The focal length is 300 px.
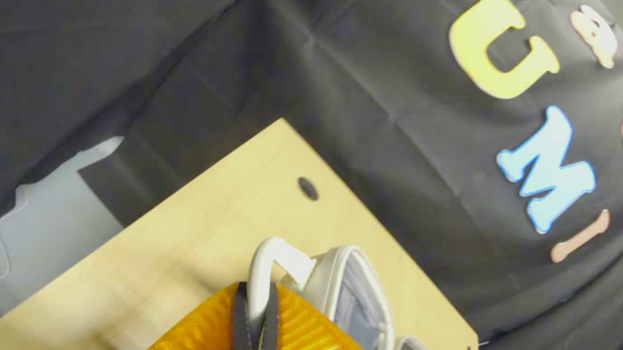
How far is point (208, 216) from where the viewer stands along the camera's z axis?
36.6cm

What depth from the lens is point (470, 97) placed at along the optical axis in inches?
29.85

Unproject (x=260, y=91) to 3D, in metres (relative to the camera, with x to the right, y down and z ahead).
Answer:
(-0.167, -0.326, 0.949)

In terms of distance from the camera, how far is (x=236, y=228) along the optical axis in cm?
39.0

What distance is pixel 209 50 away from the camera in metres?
0.93

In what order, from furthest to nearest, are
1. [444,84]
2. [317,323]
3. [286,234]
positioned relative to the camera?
[444,84] → [286,234] → [317,323]

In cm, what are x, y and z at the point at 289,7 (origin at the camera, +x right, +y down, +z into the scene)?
(-4.7, -62.5, 81.6)

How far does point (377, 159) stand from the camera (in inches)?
35.85

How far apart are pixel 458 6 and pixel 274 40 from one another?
2.048ft

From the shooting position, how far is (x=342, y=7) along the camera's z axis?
773 millimetres

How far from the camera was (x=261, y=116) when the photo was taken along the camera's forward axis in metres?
0.98

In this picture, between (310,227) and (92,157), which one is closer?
(310,227)

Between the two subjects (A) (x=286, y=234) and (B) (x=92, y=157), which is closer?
(A) (x=286, y=234)

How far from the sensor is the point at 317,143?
3.115 ft

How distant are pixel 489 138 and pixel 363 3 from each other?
60.6 cm

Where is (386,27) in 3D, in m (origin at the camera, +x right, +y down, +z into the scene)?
(0.246, -0.497, 0.761)

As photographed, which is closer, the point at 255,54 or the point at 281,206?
the point at 281,206

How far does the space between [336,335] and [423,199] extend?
2.914ft

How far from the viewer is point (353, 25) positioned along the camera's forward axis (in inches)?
31.02

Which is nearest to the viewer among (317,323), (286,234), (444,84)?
(317,323)

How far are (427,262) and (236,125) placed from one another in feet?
2.96

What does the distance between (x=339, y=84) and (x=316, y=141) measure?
22.5cm

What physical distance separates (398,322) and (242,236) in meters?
0.42
